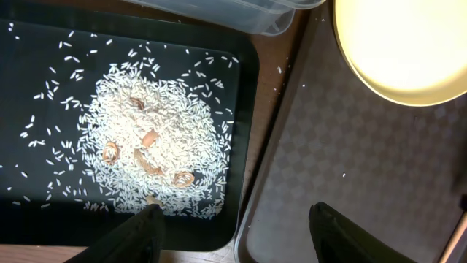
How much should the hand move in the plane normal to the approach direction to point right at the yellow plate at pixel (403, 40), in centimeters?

Translate 16.6 centimetres to the right and 5.1 centimetres up.

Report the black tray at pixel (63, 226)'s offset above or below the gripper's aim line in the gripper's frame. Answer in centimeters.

In the tool frame, the vertical correction needed to align with the black tray at pixel (63, 226) is 10.4 centimetres down.

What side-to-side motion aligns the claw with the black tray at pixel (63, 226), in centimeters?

Around 16.0 centimetres to the left.

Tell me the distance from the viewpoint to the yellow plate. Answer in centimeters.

Around 23.1 centimetres.

